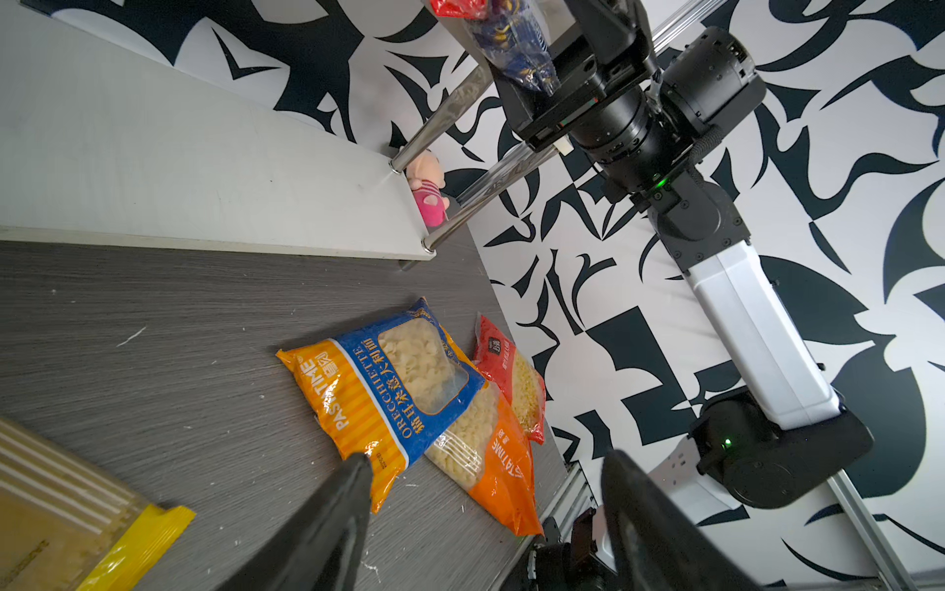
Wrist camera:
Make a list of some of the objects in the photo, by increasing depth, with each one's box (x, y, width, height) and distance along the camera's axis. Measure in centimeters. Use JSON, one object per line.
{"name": "white shelf board", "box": [0, 2, 432, 258], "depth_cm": 27.0}
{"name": "blue orange pasta bag", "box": [277, 298, 208, 215], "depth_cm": 39.4}
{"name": "orange pasta bag", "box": [426, 382, 117, 154], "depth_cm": 49.9}
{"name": "red food bag", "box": [474, 315, 72, 129], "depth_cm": 64.1}
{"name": "pink pig toy", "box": [406, 150, 43, 77], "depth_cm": 70.5}

